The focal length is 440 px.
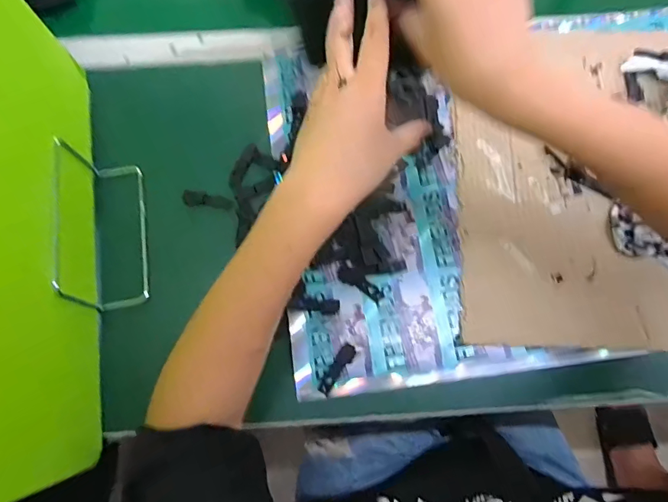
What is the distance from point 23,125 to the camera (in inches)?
14.66

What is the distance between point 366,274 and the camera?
1.452 feet

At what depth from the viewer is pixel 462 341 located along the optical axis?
1.395 ft

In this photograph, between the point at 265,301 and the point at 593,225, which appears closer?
the point at 265,301

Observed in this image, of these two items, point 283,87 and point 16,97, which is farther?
point 283,87

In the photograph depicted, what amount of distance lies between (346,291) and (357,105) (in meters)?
0.190

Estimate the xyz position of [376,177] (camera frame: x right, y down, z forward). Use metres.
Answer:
(0.031, -0.054, 0.323)

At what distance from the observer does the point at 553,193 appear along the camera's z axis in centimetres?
46.6

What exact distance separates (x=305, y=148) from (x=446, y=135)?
0.771 ft

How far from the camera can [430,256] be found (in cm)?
45.0

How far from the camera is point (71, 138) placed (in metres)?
0.429

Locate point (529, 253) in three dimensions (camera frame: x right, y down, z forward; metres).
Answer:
(0.198, 0.002, 0.446)

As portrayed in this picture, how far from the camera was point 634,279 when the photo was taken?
1.433ft

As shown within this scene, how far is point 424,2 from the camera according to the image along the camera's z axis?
0.982 feet

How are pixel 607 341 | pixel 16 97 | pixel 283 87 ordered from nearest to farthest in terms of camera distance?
pixel 16 97
pixel 607 341
pixel 283 87

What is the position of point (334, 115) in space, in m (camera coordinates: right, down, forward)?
(0.001, -0.096, 0.314)

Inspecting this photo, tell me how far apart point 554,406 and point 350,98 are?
337 millimetres

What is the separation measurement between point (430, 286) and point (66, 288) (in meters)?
0.334

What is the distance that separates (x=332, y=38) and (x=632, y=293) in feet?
1.222

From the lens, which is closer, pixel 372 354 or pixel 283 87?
pixel 372 354

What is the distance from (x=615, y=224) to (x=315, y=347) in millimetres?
328

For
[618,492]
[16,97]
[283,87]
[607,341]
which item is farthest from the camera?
[283,87]

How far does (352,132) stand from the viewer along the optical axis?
31.6 cm
